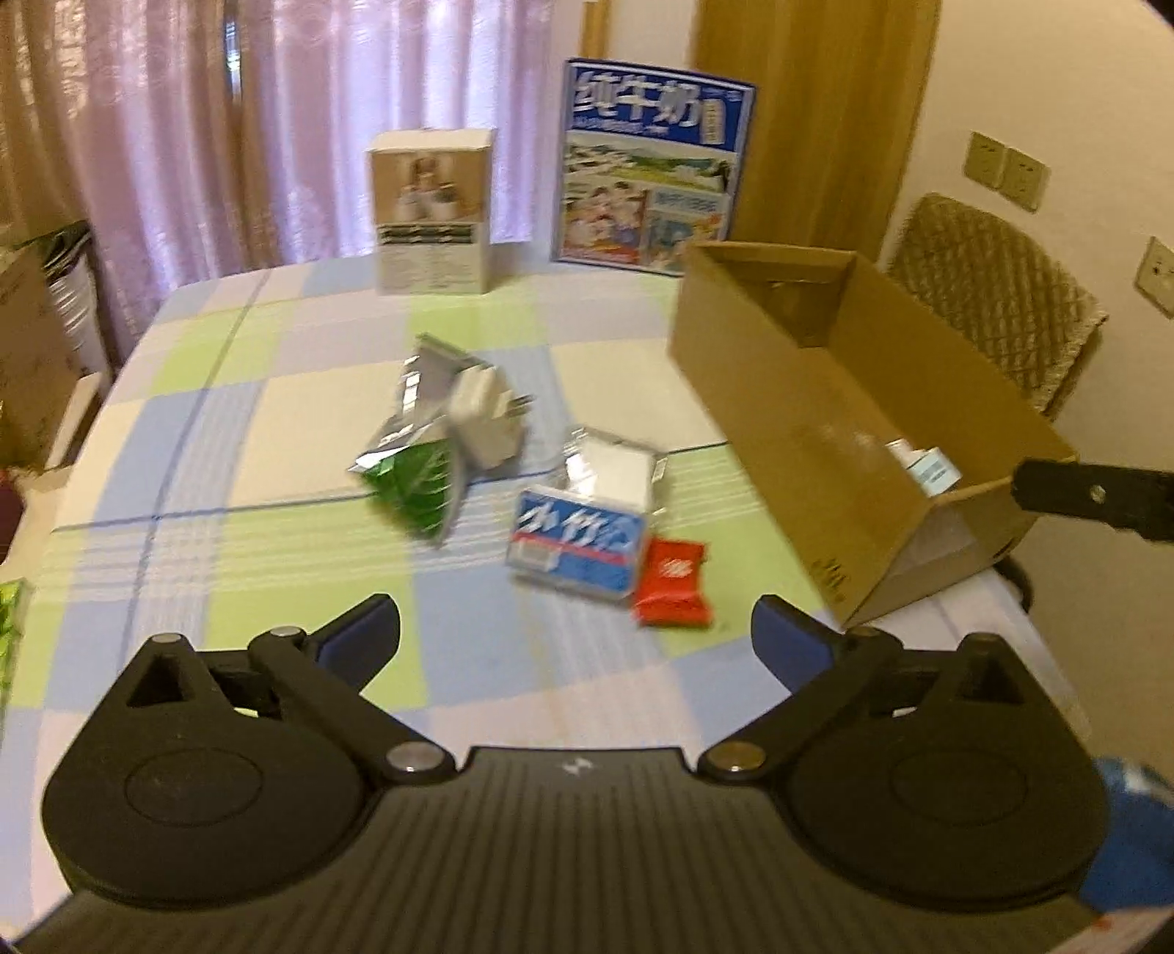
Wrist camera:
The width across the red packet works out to 1.6 inches.
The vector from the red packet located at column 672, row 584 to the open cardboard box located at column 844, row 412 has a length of 5.9 inches.
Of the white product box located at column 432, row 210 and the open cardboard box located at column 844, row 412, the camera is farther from the white product box.
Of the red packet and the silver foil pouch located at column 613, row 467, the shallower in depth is the red packet.
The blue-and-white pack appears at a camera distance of 12.8 inches.
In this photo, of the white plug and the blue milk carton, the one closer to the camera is the white plug.
